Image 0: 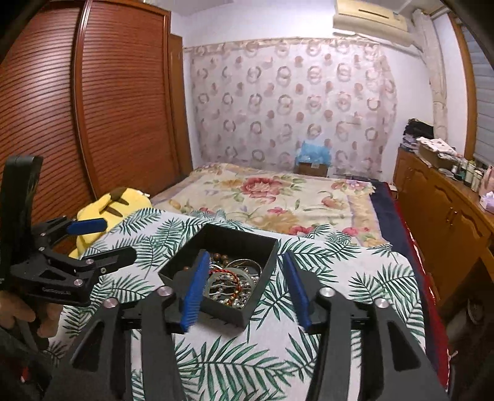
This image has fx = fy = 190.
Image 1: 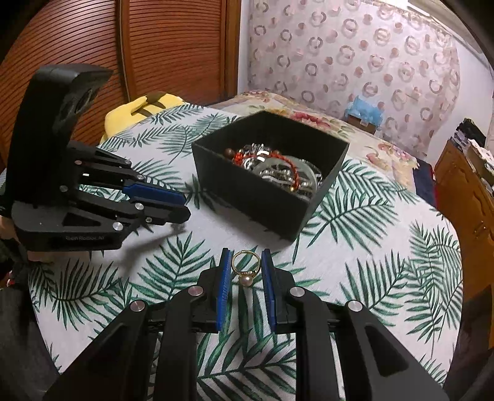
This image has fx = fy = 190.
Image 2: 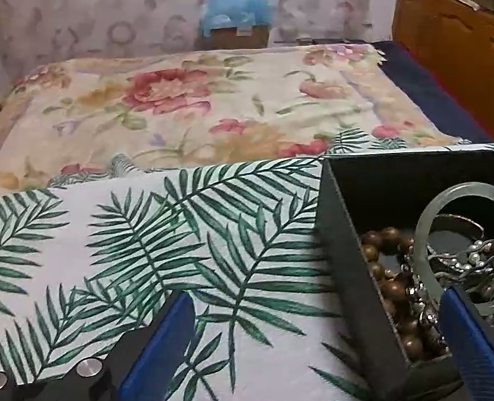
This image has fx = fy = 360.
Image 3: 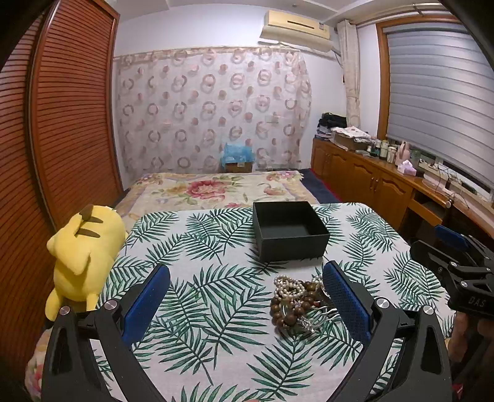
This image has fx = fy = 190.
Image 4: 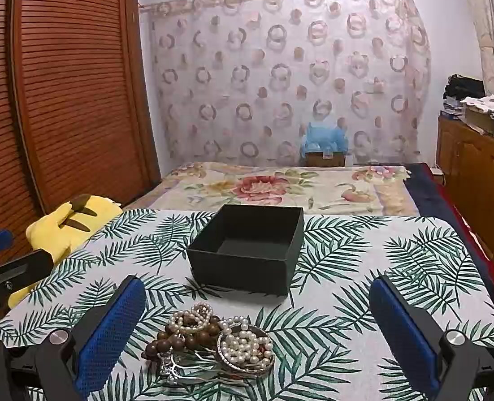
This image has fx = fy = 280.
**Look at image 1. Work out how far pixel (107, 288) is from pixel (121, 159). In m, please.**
0.12 metres

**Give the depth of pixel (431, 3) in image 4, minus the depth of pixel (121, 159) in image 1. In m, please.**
1.25 metres

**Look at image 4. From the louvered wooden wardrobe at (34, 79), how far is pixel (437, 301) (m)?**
1.26 metres

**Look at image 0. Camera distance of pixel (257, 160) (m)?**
2.18 metres

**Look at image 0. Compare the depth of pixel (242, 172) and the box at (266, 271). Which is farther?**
pixel (242, 172)

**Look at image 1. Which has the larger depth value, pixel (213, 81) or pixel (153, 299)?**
pixel (213, 81)

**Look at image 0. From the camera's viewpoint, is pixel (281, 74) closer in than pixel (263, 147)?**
yep

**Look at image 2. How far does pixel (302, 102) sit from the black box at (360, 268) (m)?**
0.87 metres

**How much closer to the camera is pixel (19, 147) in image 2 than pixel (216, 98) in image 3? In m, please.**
1.06 metres

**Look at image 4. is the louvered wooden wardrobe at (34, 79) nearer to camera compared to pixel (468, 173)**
yep

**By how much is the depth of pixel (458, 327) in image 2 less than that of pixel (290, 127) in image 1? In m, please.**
0.14 metres

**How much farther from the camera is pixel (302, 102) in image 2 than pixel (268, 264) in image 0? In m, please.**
0.72 metres

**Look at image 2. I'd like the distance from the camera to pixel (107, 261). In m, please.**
0.23 metres

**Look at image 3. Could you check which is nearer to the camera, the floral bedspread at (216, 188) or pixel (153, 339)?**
pixel (153, 339)

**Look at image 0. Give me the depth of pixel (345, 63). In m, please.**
1.31 metres

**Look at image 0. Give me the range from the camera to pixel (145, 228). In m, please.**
0.42 metres

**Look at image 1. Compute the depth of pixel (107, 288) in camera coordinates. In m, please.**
0.13 metres

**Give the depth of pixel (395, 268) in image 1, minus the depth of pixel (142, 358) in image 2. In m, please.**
0.06 metres

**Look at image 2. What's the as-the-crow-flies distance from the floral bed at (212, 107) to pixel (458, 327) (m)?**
0.93 metres

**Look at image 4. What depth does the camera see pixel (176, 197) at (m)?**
1.28 metres

